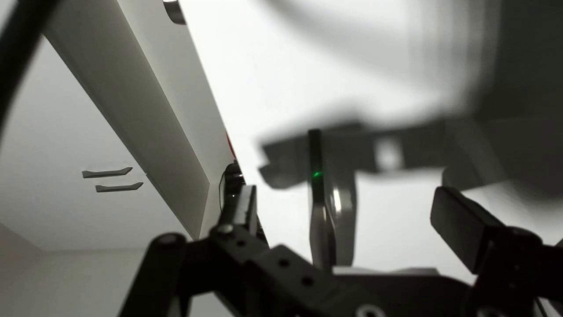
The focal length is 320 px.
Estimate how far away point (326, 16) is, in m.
0.116
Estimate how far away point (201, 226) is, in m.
1.454
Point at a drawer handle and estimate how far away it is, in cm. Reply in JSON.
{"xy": [126, 187], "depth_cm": 107.9}
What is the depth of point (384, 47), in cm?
12.3
